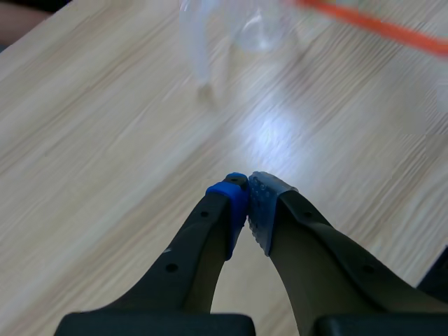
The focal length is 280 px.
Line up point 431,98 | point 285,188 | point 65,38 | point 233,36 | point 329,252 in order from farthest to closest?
1. point 65,38
2. point 233,36
3. point 431,98
4. point 285,188
5. point 329,252

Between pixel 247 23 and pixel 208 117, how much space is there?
14.3 centimetres

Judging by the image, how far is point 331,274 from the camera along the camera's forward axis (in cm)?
6.9

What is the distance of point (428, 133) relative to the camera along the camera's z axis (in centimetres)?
22.6

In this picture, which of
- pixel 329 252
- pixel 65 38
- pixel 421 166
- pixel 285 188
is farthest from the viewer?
pixel 65 38

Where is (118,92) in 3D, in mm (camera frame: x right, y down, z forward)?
(-130, -99, 331)

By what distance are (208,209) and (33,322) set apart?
0.758 feet

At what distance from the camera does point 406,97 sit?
0.245 metres

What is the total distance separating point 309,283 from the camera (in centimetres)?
8.1

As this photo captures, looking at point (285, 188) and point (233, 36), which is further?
point (233, 36)

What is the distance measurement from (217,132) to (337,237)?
0.687 ft

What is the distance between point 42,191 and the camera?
0.940 ft

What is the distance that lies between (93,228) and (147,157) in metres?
0.084

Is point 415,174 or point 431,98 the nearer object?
point 415,174

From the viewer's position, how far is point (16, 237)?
267 mm

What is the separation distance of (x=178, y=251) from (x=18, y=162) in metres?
0.332

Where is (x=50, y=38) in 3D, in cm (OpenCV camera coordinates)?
(-27.3, -21.0, 42.1)

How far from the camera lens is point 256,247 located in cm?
21.5

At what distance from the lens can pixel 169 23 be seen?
0.372 metres

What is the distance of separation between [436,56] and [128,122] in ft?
1.034

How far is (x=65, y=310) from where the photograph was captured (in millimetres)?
223

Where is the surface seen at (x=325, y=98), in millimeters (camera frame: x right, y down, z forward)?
(94, -72, 263)

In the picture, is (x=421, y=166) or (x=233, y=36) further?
(x=233, y=36)
